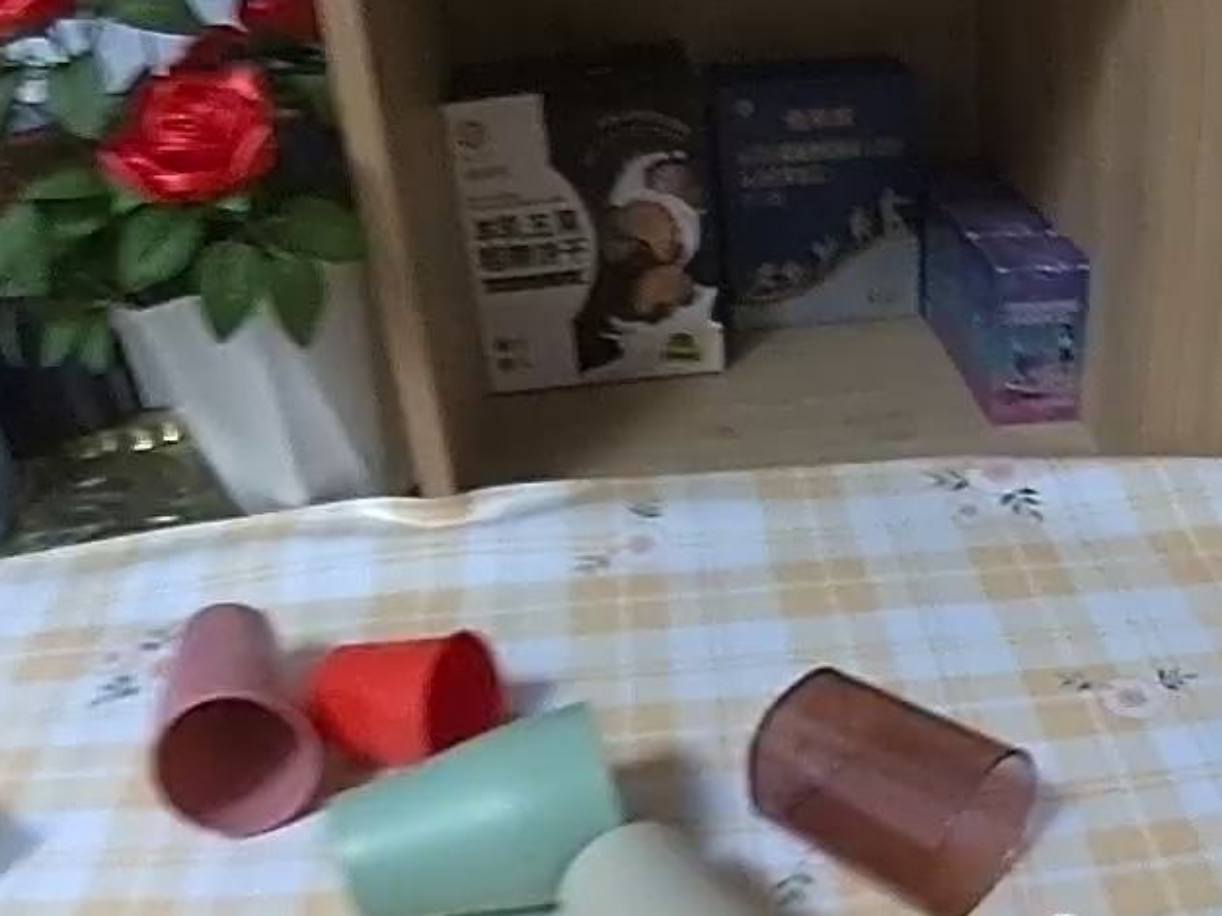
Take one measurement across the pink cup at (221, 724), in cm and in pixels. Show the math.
Real span ≈ 9.4 cm
Endpoints: (183, 635), (267, 830)
Span in pixels = √((267 - 183)² + (830 - 635)²) = 212 px
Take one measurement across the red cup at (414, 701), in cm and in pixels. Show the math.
Real span ≈ 8.5 cm
Endpoints: (310, 713), (504, 691)
Span in pixels = √((504 - 310)² + (713 - 691)²) = 195 px
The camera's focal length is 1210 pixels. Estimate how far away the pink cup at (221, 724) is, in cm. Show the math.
Depth = focal length · real span / span in pixels = 1210 · 9.4 / 212 = 53.7 cm
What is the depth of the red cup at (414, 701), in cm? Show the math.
Depth = focal length · real span / span in pixels = 1210 · 8.5 / 195 = 52.7 cm
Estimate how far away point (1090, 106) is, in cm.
63.1
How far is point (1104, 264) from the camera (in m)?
0.666
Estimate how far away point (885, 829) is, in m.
0.412
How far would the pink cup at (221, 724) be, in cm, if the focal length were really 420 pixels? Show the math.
Depth = focal length · real span / span in pixels = 420 · 9.4 / 212 = 18.6 cm
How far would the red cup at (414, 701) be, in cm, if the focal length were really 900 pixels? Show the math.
Depth = focal length · real span / span in pixels = 900 · 8.5 / 195 = 39.2 cm
